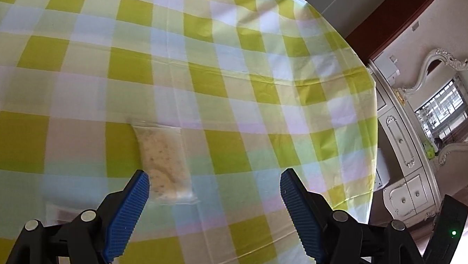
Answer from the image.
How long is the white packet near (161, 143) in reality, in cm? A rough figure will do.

7

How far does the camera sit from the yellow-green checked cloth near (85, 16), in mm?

231

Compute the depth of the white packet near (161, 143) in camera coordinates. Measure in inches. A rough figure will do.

7

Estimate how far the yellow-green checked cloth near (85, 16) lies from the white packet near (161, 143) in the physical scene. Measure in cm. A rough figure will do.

21

